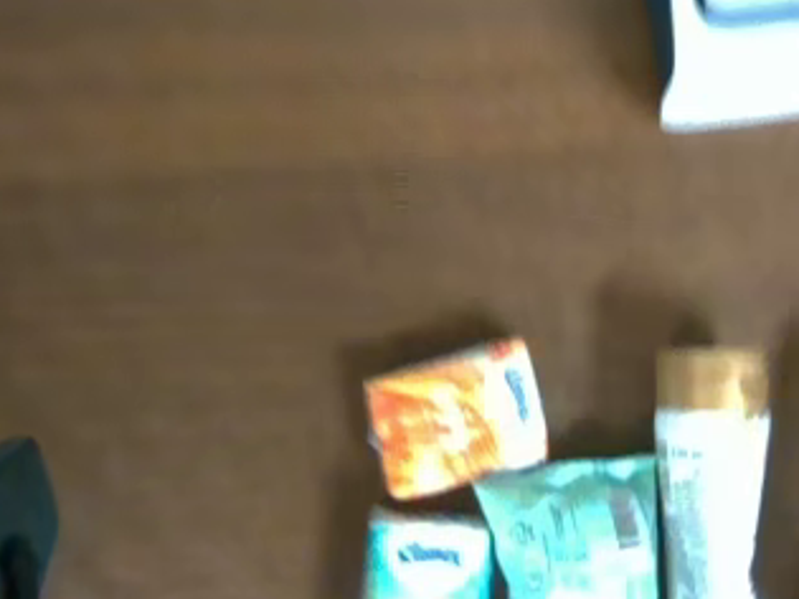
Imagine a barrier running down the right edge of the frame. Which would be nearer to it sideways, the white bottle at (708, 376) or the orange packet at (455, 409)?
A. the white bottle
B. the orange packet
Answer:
A
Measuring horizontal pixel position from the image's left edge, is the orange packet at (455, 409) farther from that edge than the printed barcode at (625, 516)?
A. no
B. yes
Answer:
A
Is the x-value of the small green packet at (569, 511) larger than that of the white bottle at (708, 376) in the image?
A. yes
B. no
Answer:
B
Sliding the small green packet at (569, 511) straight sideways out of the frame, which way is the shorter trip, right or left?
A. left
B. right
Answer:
B
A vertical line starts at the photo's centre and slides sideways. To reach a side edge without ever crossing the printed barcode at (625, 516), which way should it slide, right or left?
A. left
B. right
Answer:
A
